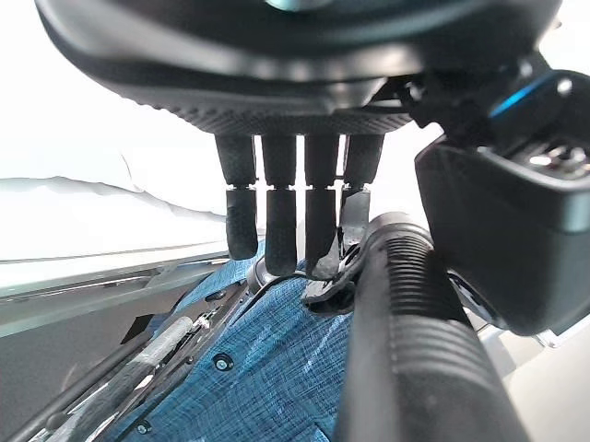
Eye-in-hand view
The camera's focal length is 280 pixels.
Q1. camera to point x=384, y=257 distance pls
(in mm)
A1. 78 mm

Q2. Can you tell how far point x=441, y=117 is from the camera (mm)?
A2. 64 mm

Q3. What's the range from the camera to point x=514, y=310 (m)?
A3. 0.068 m

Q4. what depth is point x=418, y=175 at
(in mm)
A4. 70 mm

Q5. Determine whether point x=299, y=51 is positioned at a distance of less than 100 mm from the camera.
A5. Yes

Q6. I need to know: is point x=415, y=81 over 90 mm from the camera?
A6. No

